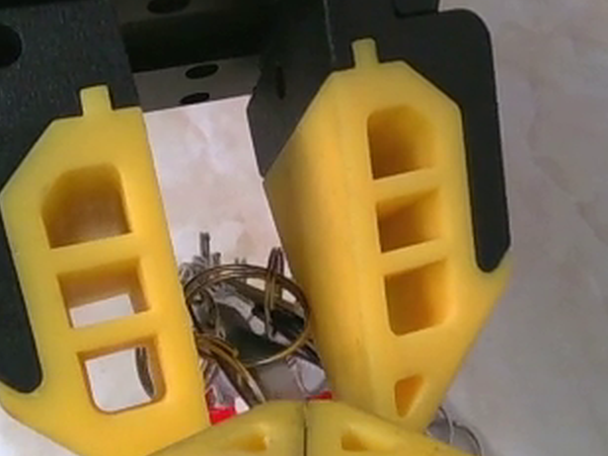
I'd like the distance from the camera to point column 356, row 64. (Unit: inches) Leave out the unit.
4.2

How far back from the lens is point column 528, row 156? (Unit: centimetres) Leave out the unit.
28.8

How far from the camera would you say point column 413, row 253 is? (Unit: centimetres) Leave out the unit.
11.5

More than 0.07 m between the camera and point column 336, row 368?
Yes.

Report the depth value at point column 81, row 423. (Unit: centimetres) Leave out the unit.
10.3

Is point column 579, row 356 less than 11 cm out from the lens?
No.

